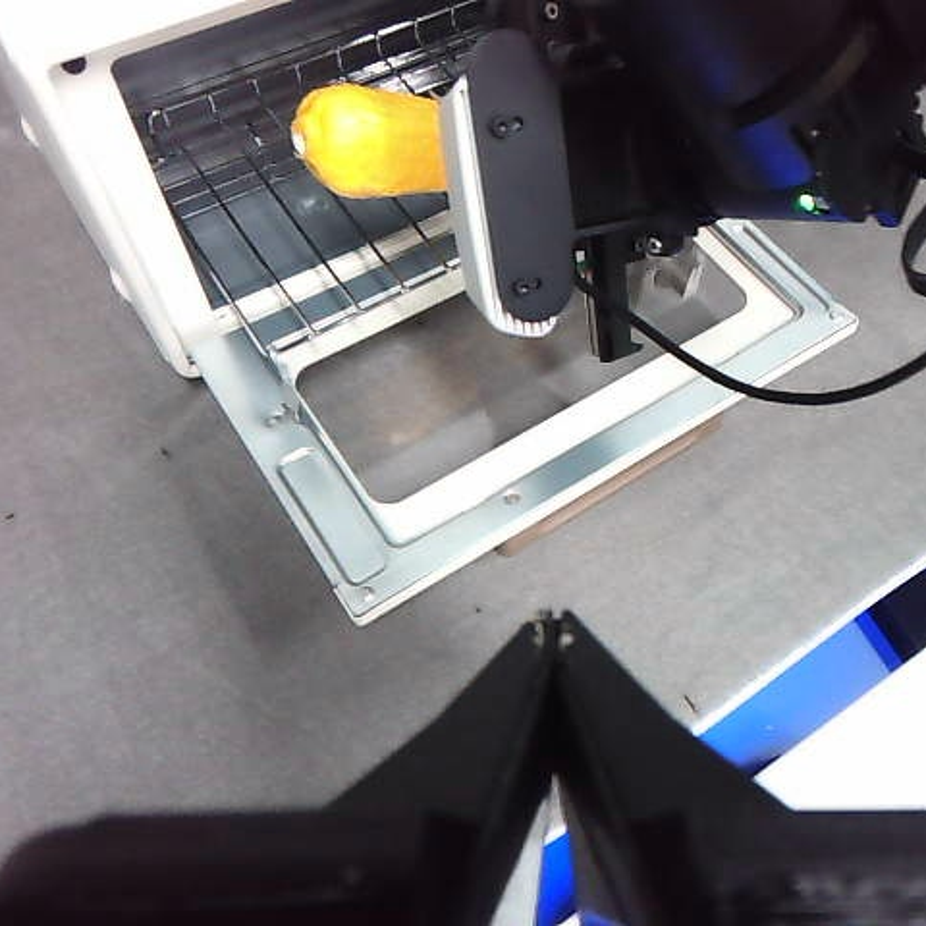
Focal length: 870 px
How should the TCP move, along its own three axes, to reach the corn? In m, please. left 0.064 m, up 0.070 m and forward 0.211 m
